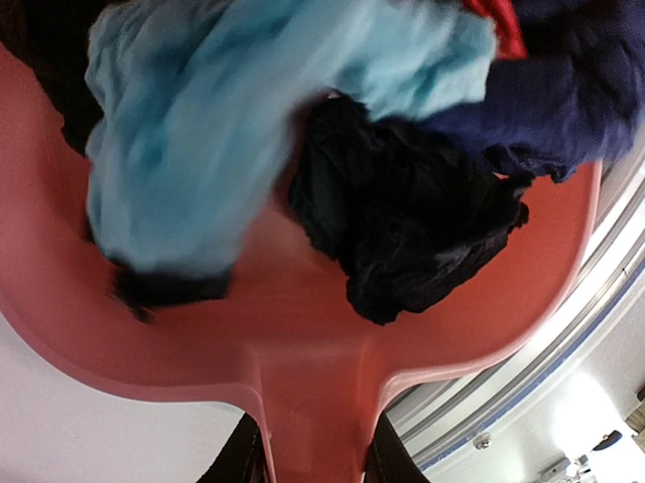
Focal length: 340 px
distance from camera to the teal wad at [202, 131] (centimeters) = 5.3
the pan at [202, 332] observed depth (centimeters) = 7.6
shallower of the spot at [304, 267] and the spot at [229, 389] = spot at [229, 389]
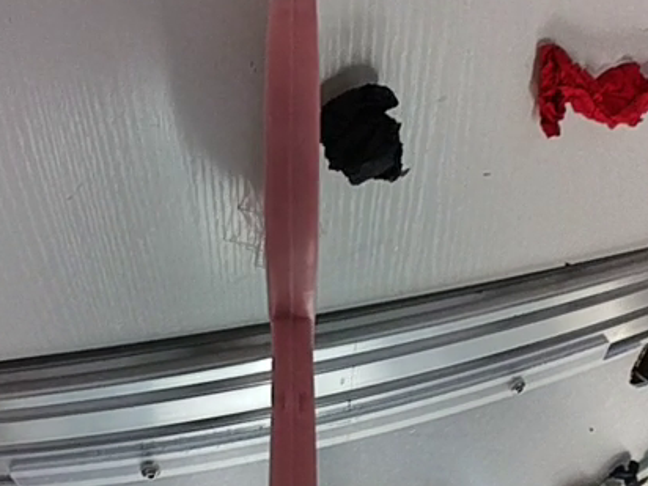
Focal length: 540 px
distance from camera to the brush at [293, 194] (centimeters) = 10.4
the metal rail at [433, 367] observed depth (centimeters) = 30.5
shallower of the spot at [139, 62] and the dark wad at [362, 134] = spot at [139, 62]
